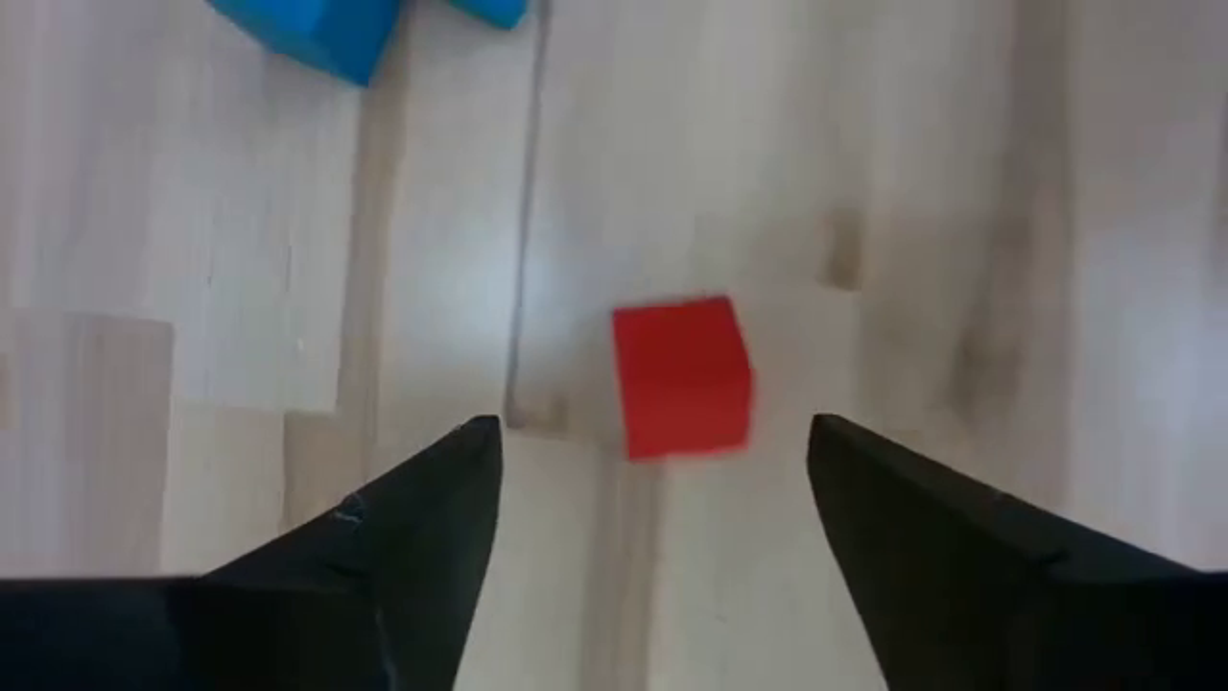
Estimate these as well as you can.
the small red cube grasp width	3 centimeters
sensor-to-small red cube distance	15 centimeters
